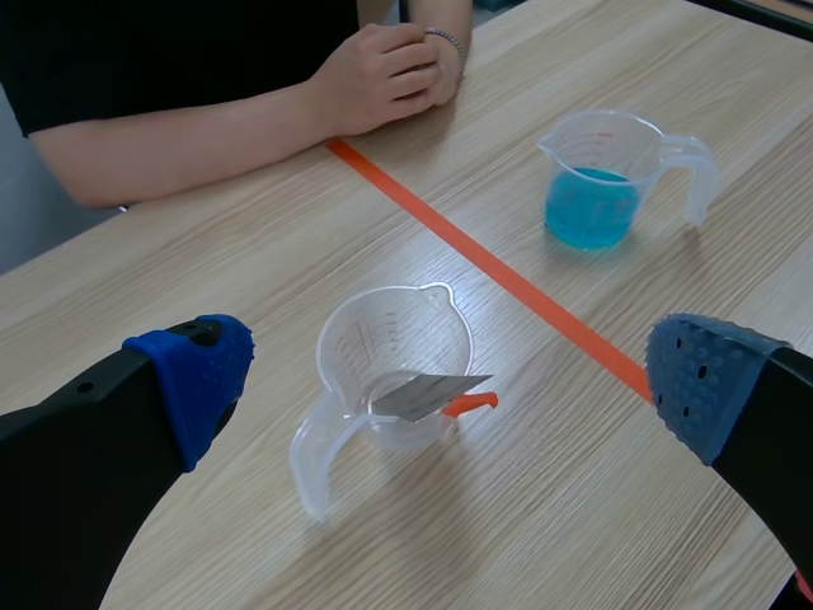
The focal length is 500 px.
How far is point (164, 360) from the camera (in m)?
0.085
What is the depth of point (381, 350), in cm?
36.3
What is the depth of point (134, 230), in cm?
49.1
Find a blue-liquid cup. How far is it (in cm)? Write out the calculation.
Position in the image: (611, 155)
Opposite edges: (624, 113), (633, 222)
Size in the image = √((633 - 624)² + (222 - 113)²) = 109 px
True size ≈ 9.1 cm
Distance from the camera = focal length · true size / size in the image = 500 · 9.1 / 109 = 41.7 cm
